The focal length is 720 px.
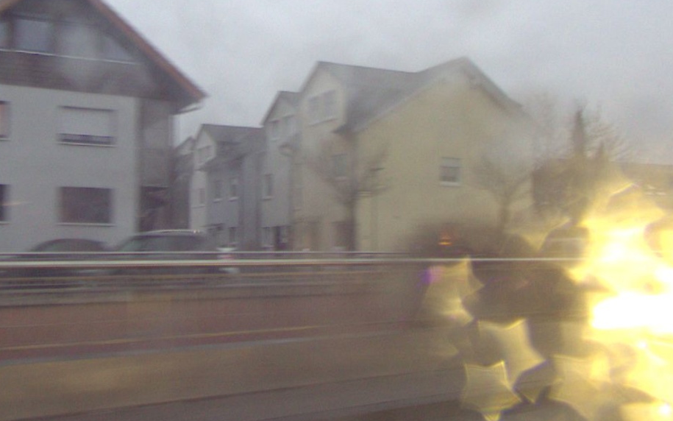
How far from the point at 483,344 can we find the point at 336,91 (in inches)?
999

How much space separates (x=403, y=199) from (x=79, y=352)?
2085 centimetres

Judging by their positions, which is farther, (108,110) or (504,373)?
(108,110)

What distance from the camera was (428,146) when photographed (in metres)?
33.2

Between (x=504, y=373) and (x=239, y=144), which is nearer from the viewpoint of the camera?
(x=504, y=373)

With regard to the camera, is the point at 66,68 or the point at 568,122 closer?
the point at 66,68

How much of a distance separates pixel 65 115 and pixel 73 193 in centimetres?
267

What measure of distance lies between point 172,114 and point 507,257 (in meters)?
19.9

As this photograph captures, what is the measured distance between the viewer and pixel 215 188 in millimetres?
44008

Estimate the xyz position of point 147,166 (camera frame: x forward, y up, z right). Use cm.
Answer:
(2578, 156, -690)

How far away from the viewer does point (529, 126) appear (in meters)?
36.4

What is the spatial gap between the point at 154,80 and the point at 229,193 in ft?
55.6

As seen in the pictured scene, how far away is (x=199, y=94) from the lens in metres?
26.6

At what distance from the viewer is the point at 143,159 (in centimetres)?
2563

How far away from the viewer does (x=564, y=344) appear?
838cm

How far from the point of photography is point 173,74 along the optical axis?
25.9 meters

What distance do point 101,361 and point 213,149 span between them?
35.2m

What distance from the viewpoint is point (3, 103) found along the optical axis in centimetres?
2320

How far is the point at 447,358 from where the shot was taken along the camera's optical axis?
284 inches

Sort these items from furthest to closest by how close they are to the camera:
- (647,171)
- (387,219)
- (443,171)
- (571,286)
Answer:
(443,171) > (387,219) > (647,171) > (571,286)

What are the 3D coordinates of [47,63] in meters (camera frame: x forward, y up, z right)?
(23.93, 4.89, -9.95)

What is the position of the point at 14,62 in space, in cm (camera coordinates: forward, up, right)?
(2337, 484, -1092)

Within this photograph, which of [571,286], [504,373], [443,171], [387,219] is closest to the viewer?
[504,373]
